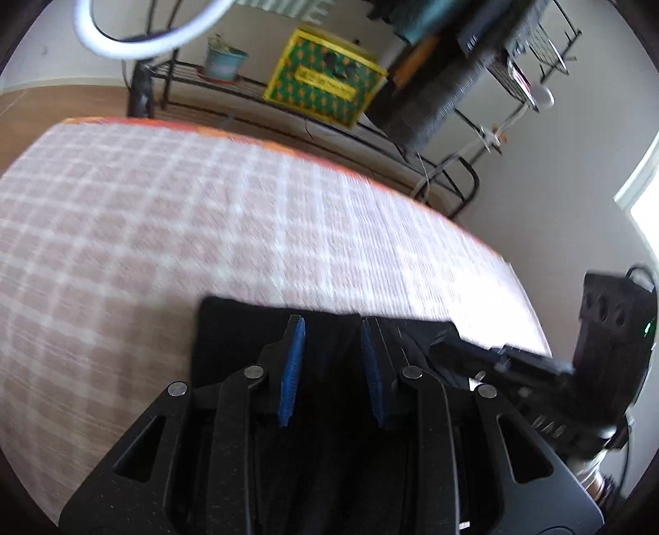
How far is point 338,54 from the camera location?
57.5cm

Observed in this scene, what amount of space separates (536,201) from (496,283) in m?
0.917

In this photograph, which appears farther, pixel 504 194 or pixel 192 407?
pixel 504 194

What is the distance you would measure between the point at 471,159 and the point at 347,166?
0.626 metres

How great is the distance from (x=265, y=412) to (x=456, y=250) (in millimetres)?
489

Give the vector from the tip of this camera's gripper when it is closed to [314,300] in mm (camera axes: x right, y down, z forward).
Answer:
(-14, 1, 100)

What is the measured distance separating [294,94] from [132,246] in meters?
0.732

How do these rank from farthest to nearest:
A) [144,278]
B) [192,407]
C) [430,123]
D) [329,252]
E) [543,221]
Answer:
[543,221]
[430,123]
[329,252]
[144,278]
[192,407]

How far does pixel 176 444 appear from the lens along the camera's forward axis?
4.2 cm

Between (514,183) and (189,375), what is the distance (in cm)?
158.5

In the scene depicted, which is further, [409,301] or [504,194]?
[504,194]

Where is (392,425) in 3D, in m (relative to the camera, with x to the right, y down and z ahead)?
(0.020, 0.051, 0.065)

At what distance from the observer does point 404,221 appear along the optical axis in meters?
0.415

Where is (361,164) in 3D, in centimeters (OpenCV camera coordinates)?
(16.2, -49.1, 120.8)

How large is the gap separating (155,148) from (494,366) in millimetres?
416

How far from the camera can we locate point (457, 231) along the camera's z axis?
20.93 inches

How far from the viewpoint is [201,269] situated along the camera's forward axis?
19.3 centimetres

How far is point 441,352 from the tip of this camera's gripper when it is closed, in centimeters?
8.3

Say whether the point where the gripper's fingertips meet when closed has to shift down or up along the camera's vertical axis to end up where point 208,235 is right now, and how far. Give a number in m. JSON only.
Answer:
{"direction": "up", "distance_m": 0.059}

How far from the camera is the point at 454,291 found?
36.3 cm

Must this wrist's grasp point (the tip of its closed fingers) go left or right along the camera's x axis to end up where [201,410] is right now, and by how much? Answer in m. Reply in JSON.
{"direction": "left", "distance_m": 0.040}

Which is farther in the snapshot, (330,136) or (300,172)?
(330,136)

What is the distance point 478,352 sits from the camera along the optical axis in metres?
0.141

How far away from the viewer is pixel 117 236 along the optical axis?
0.168 meters

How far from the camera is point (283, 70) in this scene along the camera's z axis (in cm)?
60.5

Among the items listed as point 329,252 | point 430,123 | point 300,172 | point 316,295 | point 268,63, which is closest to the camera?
point 316,295

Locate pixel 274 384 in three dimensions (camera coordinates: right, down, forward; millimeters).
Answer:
(-18, 40, 73)
